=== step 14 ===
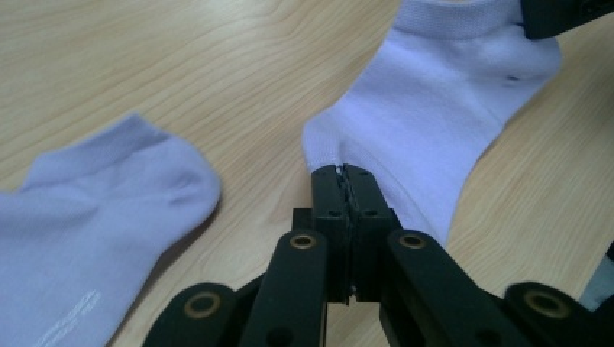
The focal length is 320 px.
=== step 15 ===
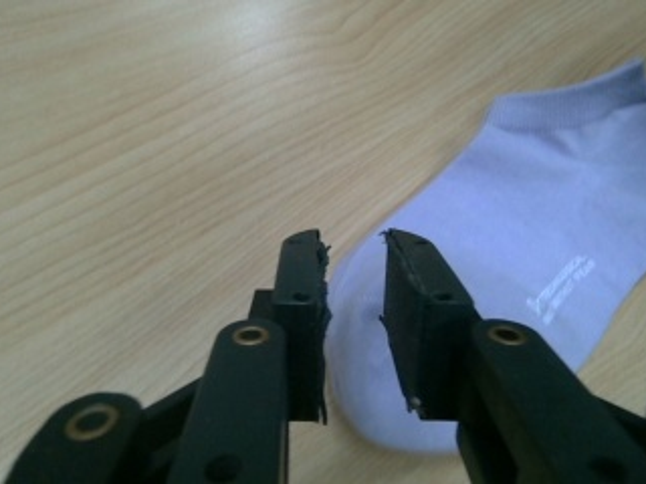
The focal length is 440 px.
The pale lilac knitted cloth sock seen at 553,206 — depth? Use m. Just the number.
0.184
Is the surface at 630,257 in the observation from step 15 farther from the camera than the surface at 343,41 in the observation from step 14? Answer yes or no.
No
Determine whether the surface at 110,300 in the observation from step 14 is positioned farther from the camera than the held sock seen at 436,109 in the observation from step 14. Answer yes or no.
No
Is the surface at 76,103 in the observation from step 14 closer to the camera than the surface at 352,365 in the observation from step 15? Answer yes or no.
No
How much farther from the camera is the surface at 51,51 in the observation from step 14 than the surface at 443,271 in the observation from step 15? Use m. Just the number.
0.116
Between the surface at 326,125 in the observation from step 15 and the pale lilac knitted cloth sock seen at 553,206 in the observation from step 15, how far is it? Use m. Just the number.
0.104
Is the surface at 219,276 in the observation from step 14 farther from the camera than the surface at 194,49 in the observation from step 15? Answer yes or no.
No
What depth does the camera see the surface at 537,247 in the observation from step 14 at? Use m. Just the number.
0.161
